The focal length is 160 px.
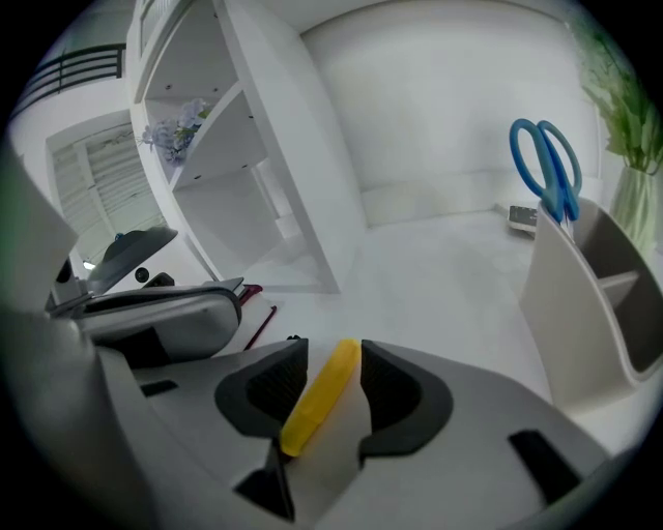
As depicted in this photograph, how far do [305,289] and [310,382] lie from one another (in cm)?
12.5

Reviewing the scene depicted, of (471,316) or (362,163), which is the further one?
(362,163)

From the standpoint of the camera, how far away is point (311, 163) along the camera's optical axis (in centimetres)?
15.4

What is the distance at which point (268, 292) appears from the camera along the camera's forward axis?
250 millimetres

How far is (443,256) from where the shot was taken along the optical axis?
0.603 feet

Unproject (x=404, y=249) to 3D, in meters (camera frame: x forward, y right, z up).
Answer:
(0.228, 0.107, 0.021)

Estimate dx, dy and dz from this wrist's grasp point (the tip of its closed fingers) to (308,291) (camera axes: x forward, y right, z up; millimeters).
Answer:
(107, -31, 14)

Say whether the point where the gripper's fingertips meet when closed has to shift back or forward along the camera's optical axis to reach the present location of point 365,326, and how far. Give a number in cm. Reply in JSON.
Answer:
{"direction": "forward", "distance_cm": 3.4}

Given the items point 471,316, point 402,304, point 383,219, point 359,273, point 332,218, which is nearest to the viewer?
point 471,316

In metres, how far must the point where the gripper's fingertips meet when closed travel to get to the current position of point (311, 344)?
0.05

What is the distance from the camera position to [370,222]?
35.2 cm

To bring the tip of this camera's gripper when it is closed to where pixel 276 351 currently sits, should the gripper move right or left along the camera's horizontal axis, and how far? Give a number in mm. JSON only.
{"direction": "left", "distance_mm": 29}

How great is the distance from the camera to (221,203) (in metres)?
0.29

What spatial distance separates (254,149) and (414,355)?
0.38 m

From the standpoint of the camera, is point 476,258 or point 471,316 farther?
point 476,258

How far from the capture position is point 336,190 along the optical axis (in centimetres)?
20.9

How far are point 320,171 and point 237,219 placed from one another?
271mm

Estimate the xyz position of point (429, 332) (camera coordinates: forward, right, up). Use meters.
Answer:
(0.112, 0.078, -0.057)

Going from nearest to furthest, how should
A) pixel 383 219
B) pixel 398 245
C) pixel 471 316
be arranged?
pixel 471 316, pixel 398 245, pixel 383 219

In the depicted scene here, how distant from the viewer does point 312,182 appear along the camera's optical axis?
154mm

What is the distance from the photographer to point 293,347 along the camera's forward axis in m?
0.10

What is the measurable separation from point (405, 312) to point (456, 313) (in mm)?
47

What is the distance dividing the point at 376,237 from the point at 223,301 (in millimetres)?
278

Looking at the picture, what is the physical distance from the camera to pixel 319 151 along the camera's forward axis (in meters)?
0.17

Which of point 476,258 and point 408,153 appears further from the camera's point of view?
point 408,153

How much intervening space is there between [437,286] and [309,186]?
6.72 inches

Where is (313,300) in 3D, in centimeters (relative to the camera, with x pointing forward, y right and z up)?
(19.8, -2.8, -4.8)
